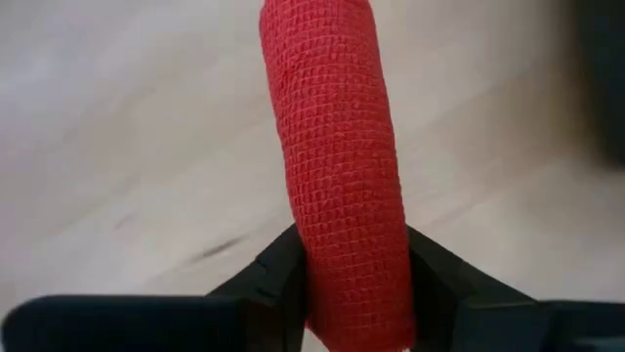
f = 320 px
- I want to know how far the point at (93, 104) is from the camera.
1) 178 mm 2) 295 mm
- 1
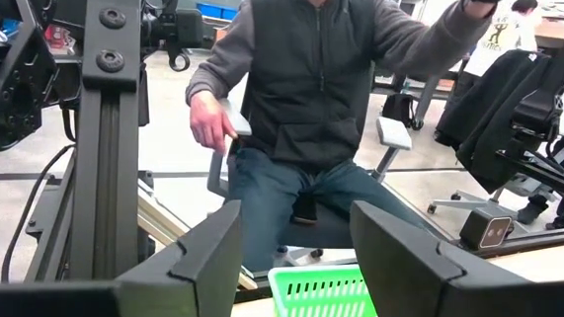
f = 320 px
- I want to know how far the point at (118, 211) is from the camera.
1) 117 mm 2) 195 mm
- 1
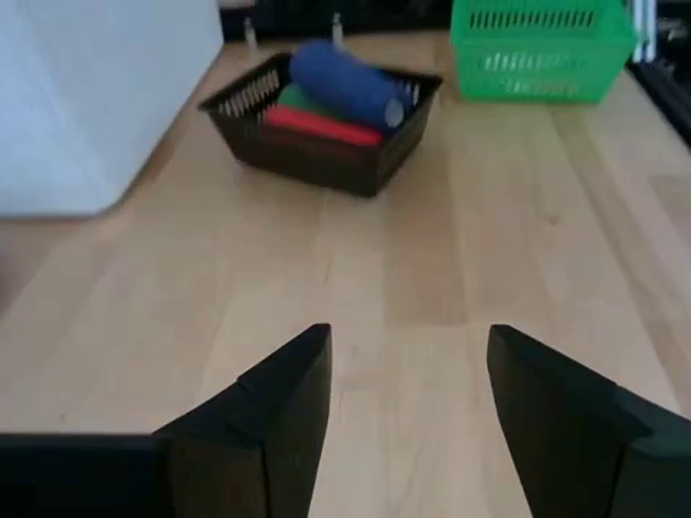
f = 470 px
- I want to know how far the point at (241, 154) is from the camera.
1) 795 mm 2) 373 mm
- 2
